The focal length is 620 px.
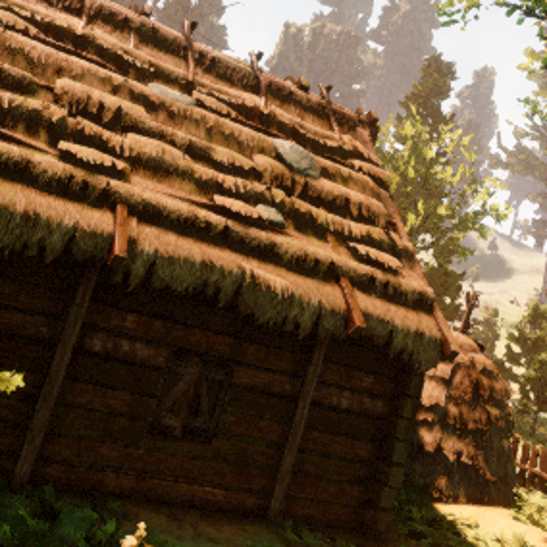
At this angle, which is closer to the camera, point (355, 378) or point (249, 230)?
point (249, 230)

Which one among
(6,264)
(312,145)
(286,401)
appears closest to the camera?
(6,264)

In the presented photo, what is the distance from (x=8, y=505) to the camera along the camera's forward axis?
829 centimetres

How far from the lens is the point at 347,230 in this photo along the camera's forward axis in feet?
37.9

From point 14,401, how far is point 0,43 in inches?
215

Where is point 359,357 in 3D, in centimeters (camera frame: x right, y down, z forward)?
(141, 131, 1102)

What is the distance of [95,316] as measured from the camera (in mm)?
8796

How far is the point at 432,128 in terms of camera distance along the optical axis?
48.9m

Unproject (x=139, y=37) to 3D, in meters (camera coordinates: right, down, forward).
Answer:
(-2.71, -4.76, 11.64)

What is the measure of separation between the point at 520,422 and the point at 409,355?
25.5 meters

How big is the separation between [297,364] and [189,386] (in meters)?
1.87

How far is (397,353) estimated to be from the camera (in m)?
11.4

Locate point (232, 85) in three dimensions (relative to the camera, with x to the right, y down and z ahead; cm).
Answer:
(-89, -401, 1258)

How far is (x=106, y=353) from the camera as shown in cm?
900

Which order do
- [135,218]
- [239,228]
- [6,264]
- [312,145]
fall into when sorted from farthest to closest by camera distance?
1. [312,145]
2. [239,228]
3. [135,218]
4. [6,264]

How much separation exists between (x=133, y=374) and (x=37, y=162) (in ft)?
11.0

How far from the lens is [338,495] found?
11274mm

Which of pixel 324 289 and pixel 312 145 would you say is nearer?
pixel 324 289

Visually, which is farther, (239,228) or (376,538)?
(376,538)

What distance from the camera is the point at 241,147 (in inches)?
445

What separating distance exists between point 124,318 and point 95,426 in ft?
5.01

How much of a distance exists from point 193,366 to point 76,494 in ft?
7.53

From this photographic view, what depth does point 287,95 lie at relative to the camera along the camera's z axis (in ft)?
44.5
